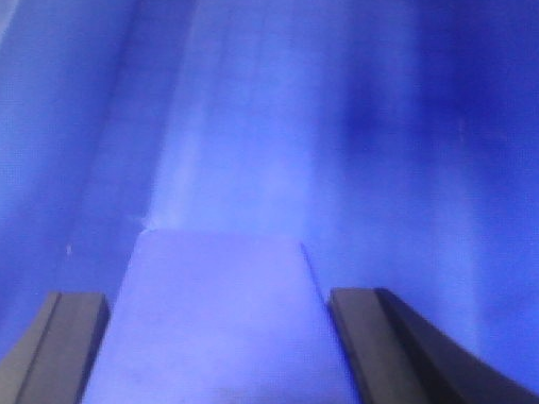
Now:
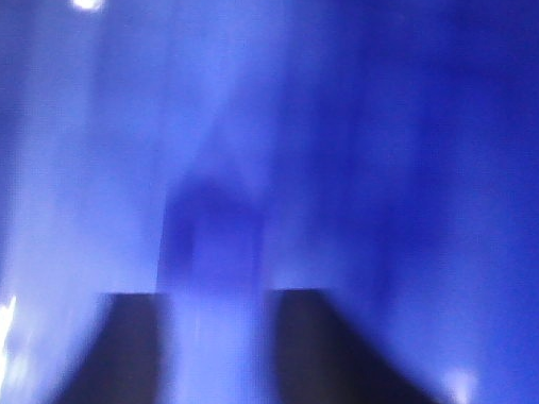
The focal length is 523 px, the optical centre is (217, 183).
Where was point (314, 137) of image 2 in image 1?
[351, 139]
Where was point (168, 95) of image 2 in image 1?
[256, 114]
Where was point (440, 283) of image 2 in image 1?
[448, 226]
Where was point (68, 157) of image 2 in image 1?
[194, 147]
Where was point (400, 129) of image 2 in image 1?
[408, 134]
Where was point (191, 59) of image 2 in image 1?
[270, 95]
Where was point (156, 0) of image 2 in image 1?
[248, 65]
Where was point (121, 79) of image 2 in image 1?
[227, 106]
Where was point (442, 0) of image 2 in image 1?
[427, 64]
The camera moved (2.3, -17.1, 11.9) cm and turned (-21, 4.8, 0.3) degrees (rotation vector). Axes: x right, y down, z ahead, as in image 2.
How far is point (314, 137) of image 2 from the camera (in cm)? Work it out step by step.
In image 1: (351, 139)
Lens distortion: small
Without the rotation = (351, 139) rotated by (21, -4.8, -0.3) degrees = (315, -68)
Parallax in y = -68 - 137 = -205 px
Pixels from centre = -68 - 183 = -251 px
Depth = (focal length * move down - pixels from centre * move ahead) / parallax = (523 * (-17.1) - (-251) * 11.9) / (-205) = (-8943.3 - (-2986.9)) / (-205) = -5956.4 / (-205) = 29.1 cm
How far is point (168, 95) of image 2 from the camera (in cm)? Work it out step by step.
In image 1: (256, 114)
Lens distortion: small
Without the rotation = (256, 114) rotated by (21, -4.8, -0.3) degrees = (213, -101)
Parallax in y = -101 - 95 = -196 px
Pixels from centre = -101 - 183 = -284 px
Depth = (focal length * move down - pixels from centre * move ahead) / parallax = (523 * (-17.1) - (-284) * 11.9) / (-196) = (-8943.3 - (-3379.6)) / (-196) = -5563.7 / (-196) = 28.4 cm
